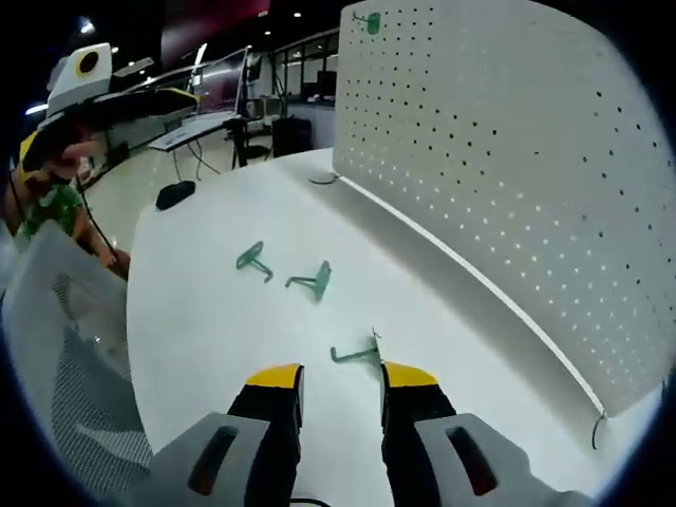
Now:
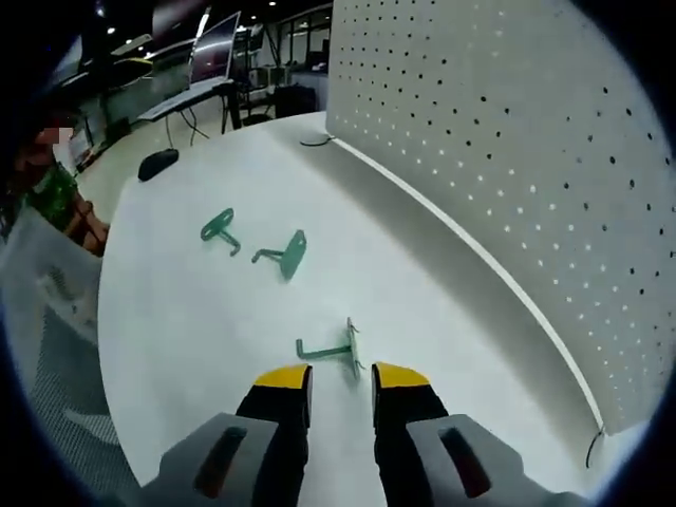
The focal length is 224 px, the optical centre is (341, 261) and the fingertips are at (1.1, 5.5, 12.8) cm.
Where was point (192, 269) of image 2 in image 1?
[229, 294]
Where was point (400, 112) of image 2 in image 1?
[402, 155]
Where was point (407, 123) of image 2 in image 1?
[407, 164]
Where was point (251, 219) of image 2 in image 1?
[279, 250]
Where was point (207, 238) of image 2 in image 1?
[240, 266]
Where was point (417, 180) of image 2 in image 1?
[418, 215]
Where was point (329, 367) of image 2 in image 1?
[358, 367]
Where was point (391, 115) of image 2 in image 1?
[393, 155]
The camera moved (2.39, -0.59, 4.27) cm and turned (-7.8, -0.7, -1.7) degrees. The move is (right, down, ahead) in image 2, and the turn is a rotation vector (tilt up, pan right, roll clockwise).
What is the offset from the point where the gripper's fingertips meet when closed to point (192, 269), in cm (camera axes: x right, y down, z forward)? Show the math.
Match in image 1: (229, 294)
Lens distortion: too large to triangulate
Estimated depth ≈ 18.2 cm
Right of the camera ≈ -14.4 cm
Down from the camera ≈ 0.8 cm
From the fingertips = (right, down, depth) − fingertips = (-14.4, 0.8, 18.2) − (1.1, 5.5, 12.8) = (-15.5, -4.7, 5.4) cm
Would the fingertips close on that exact spot? no
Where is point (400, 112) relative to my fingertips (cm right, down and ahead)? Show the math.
Match in image 1: (402, 155)
Lens distortion: too large to triangulate
Estimated depth ≈ 21.9 cm
Right of the camera ≈ 7.2 cm
Down from the camera ≈ -18.0 cm
From the fingertips = (right, down, depth) − fingertips = (7.2, -18.0, 21.9) − (1.1, 5.5, 12.8) = (6.1, -23.5, 9.1) cm
Would the fingertips close on that exact spot? no
